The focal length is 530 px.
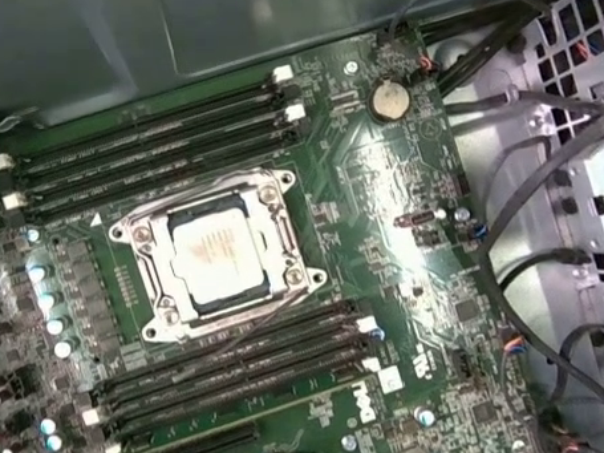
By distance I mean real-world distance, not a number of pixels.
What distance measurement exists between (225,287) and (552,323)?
7.77 inches

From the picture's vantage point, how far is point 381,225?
0.970 ft

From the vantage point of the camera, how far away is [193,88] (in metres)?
0.283

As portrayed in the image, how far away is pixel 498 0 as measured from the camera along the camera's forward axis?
1.068 ft

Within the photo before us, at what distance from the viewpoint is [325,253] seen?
290 mm

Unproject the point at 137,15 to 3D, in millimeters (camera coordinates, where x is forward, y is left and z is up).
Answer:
(196, 61, 78)

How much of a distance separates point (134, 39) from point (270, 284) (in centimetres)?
13.5

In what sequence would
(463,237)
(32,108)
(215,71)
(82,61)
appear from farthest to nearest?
(463,237)
(215,71)
(32,108)
(82,61)

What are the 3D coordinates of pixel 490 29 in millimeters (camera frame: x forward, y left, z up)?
(327, -110, 115)

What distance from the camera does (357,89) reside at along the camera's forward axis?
29.7 cm

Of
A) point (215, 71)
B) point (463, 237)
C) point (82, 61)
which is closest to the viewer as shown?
point (82, 61)

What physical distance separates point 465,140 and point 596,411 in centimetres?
17.2

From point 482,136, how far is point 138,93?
19.8 cm

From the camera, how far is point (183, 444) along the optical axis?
0.271 metres

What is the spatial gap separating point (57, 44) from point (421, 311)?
221 millimetres

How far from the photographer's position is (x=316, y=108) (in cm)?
29.3

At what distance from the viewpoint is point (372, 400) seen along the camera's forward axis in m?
0.290

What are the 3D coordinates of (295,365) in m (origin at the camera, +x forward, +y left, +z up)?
(0.279, 0.004, -0.075)

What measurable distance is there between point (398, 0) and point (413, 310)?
0.161 meters

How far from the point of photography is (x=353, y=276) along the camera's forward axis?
11.49 inches

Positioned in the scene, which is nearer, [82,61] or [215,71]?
[82,61]

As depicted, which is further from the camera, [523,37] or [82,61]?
[523,37]

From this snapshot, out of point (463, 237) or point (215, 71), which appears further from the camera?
point (463, 237)
